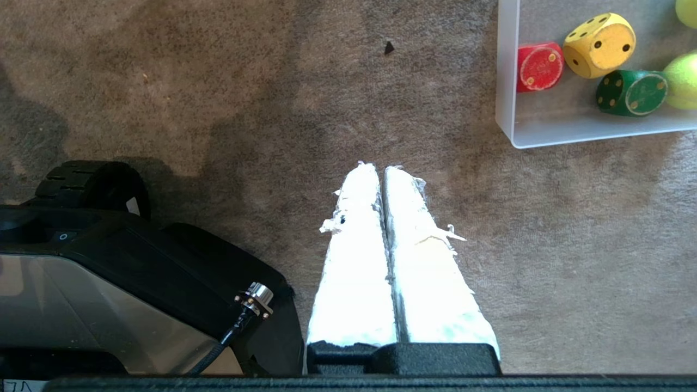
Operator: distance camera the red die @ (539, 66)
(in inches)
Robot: That's 14.5 inches.
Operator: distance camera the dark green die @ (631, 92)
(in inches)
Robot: That's 14.8 inches.
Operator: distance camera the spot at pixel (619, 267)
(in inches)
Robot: That's 20.8 inches.
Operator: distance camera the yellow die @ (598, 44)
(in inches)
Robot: That's 14.3 inches.
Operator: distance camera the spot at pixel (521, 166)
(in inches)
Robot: That's 18.4 inches.
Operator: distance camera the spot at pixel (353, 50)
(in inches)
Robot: That's 16.4 inches.
